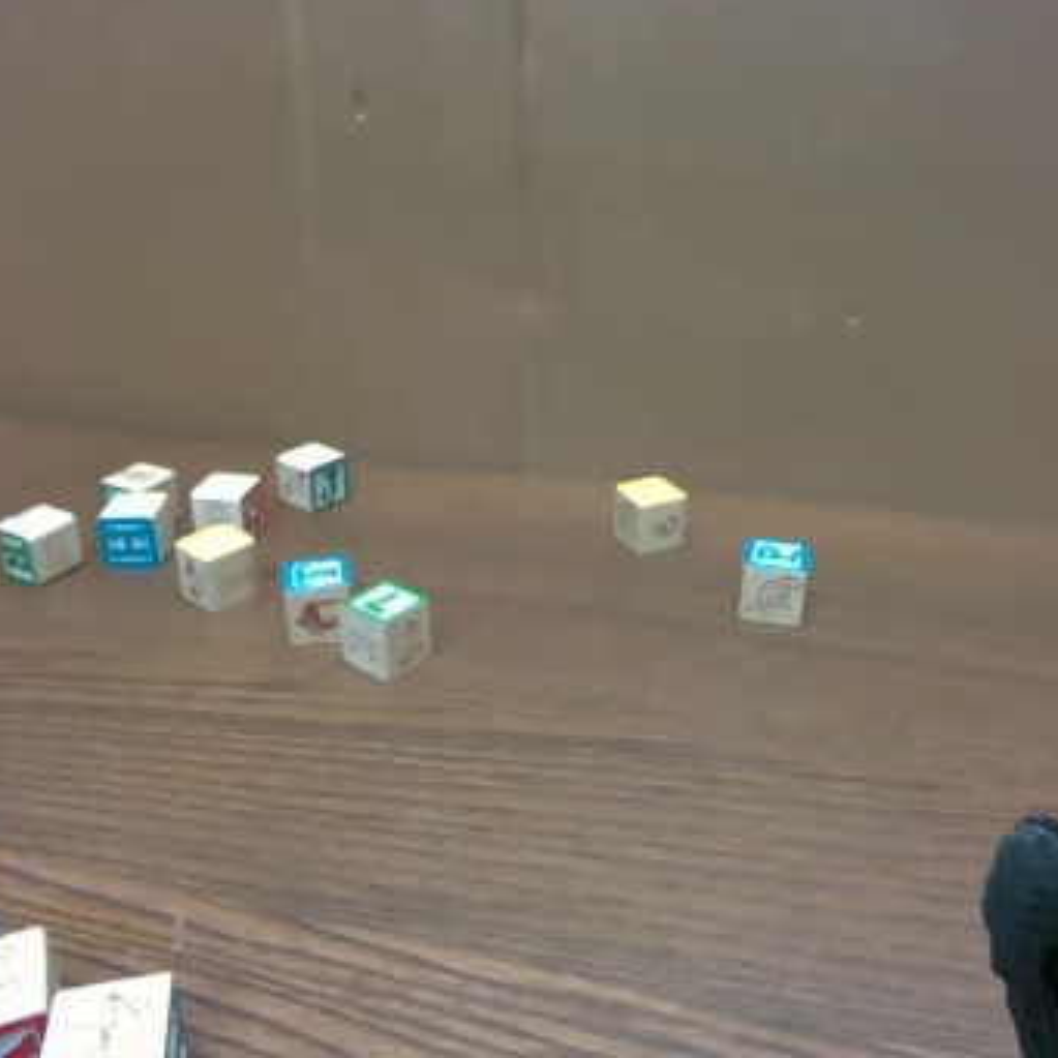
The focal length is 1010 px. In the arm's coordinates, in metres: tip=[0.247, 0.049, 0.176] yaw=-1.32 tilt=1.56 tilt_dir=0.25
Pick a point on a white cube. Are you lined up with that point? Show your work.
White cube: at (383, 622)
Where the gripper would land, going straight down: below the image
Offset right in the image ≈ -0.055 m
Offset up in the image ≈ 0.299 m
Image right, in the arm's axes = (cos(yaw), sin(yaw)) = (cos(-1.32), sin(-1.32)) = (0.248, -0.969)
Image up, in the arm's axes = (-sin(yaw), cos(yaw)) = (0.969, 0.248)
Move = offset right × image right + offset up × image up = -0.055 × (0.248, -0.969) + 0.299 × (0.969, 0.248) = (0.276, 0.127) m
Goal = tip + move = (0.247, 0.049) + (0.276, 0.127) = (0.523, 0.176) m
Distance to move = √(0.276² + 0.127²) = 0.304 m
Lined up (within 0.02 m)? 0.304 ≥ 0.02, so no
